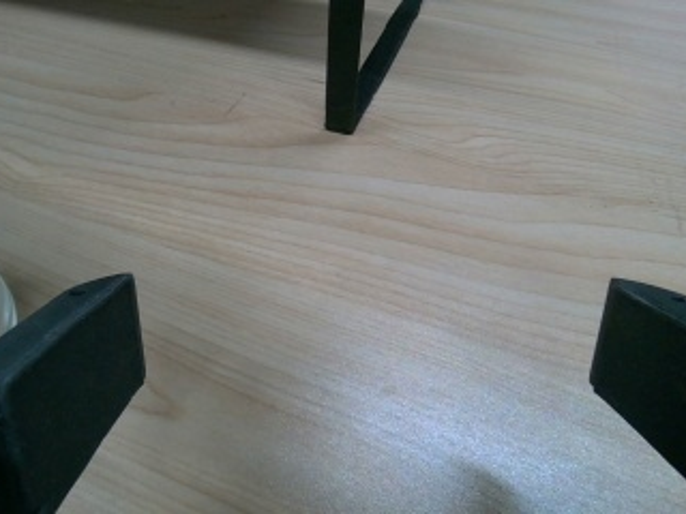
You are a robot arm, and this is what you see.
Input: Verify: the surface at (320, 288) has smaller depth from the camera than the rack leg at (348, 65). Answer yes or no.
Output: yes
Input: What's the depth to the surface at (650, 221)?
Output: 13.7 cm
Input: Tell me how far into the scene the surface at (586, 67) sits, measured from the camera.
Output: 20.2 cm
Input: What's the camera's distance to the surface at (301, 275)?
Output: 11.4 cm
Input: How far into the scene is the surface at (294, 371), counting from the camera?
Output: 9.7 cm
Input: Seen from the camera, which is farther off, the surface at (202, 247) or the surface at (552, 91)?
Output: the surface at (552, 91)
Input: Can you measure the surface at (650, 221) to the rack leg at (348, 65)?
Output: 9.9 cm
